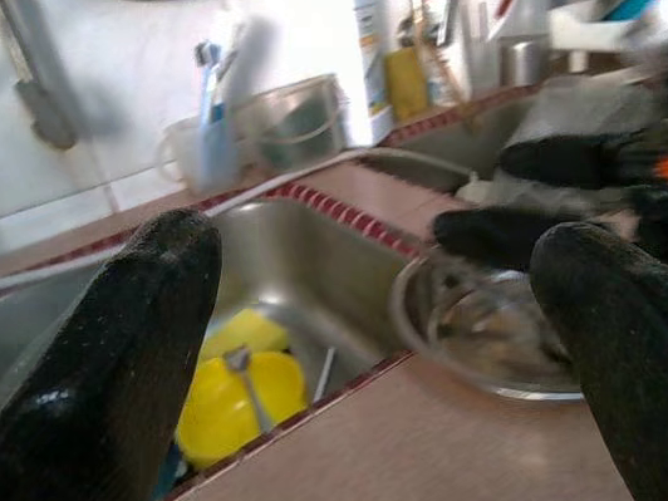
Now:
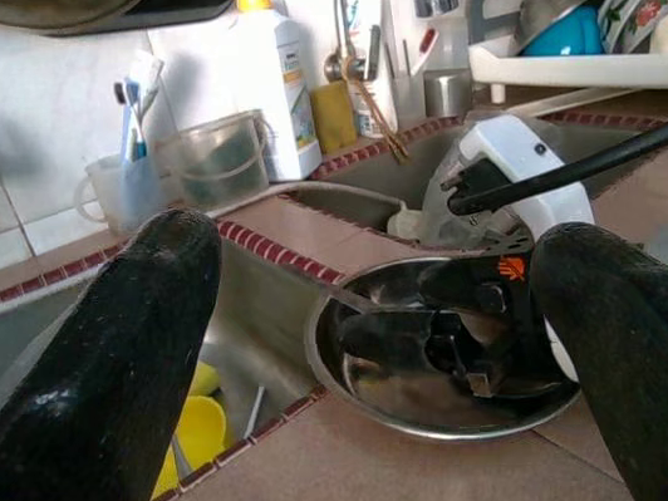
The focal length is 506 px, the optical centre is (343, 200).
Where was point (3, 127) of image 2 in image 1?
[90, 88]
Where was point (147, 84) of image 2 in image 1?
[226, 47]
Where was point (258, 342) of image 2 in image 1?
[327, 305]
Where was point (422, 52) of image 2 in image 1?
[499, 16]
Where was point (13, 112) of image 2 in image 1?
[100, 73]
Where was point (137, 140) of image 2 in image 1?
[215, 102]
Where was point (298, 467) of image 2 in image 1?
[389, 422]
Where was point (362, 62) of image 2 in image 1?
[436, 27]
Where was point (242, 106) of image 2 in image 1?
[317, 70]
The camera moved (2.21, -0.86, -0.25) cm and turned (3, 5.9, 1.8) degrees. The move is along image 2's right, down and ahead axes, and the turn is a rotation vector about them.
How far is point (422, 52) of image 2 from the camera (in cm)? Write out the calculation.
Same point in image 1: (499, 16)
Lens distortion: small
Without the rotation = (499, 16) rotated by (-3, -5.9, -1.8) degrees = (436, 46)
Shift in x = 436 - 422 = 14 px
Pixels from centre = 436 - 343 = 93 px
Depth = (focal length * move right - pixels from centre * move ahead) / shift = (506 * 2.21 - 93 * (-0.25)) / 14 = (1118.26 - (-23.25)) / 14 = 1141.51 / 14 = 81.5 cm
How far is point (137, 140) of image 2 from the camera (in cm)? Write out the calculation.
Same point in image 1: (215, 102)
Lens distortion: small
Without the rotation = (215, 102) rotated by (-3, -5.9, -1.8) degrees = (157, 132)
Shift in x = 157 - 137 = 20 px
Pixels from centre = 157 - 343 = -186 px
Depth = (focal length * move right - pixels from centre * move ahead) / shift = (506 * 2.21 - (-186) * (-0.25)) / 20 = (1118.26 - 46.5) / 20 = 1071.76 / 20 = 53.6 cm
